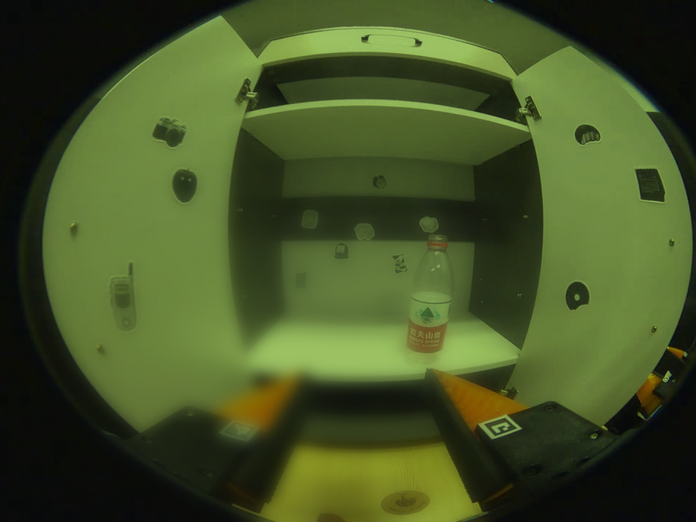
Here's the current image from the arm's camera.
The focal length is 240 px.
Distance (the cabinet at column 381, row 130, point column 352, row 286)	40.3 cm.
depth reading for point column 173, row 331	16.7 cm.
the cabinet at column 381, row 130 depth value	36.0 cm.
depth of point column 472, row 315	53.1 cm.
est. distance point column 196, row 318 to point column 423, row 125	45.8 cm.
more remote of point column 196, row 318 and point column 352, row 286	Point column 352, row 286.
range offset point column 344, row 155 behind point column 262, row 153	11.1 cm.
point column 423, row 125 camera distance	32.0 cm.
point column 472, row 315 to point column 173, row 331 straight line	62.1 cm.
